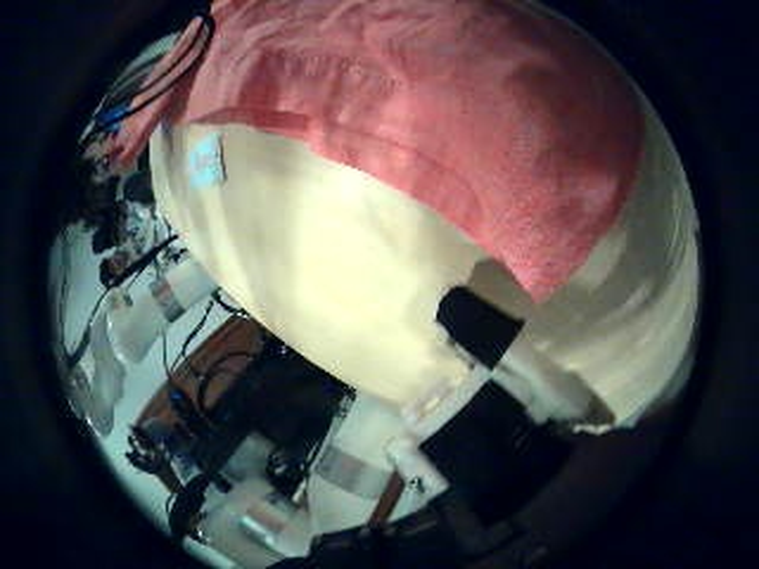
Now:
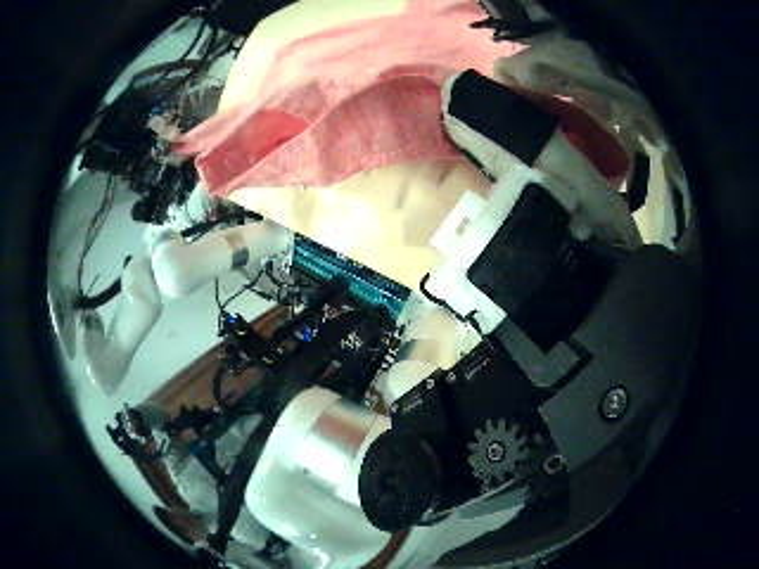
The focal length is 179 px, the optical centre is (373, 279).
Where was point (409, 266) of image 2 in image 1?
[333, 366]
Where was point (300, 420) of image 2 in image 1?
[237, 505]
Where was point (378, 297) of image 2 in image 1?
hidden
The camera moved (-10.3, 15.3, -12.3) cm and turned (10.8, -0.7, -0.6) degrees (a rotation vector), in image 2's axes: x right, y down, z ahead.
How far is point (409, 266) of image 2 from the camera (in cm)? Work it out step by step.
In image 1: (333, 366)
Lens distortion: small
With the camera's turn undone = (333, 366) rotated by (-10.8, 0.7, 0.6) degrees = (329, 412)
Disparity in y = 412 - 266 = 146 px
Pixels from centre = 412 - 279 = 133 px
Depth = (focal length * move down - pixels from centre * move ahead) / disparity = (179 * 15.3 - 133 * (-12.3)) / 146 = (2738.7 - (-1635.9)) / 146 = 4374.6 / 146 = 30.0 cm
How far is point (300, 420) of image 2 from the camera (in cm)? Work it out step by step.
In image 1: (237, 505)
Lens distortion: too large to triangulate
Depth by eye: about 13.3 cm
